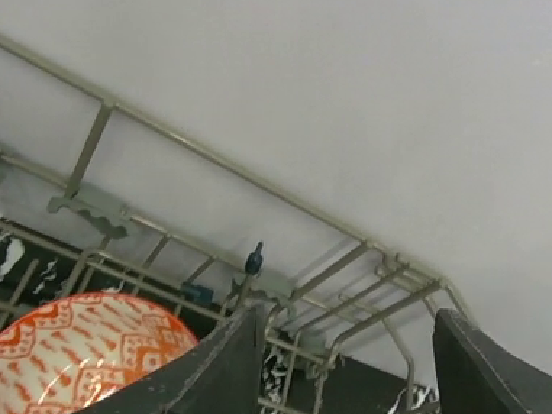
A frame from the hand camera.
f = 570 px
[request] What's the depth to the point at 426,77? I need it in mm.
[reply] ~231 millimeters.
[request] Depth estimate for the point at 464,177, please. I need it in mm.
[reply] ~270 millimeters.
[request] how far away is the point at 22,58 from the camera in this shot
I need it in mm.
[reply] ~265 millimeters.
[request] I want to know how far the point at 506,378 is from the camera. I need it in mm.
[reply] ~89 millimeters.
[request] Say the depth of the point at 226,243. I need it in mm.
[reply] ~354 millimeters.
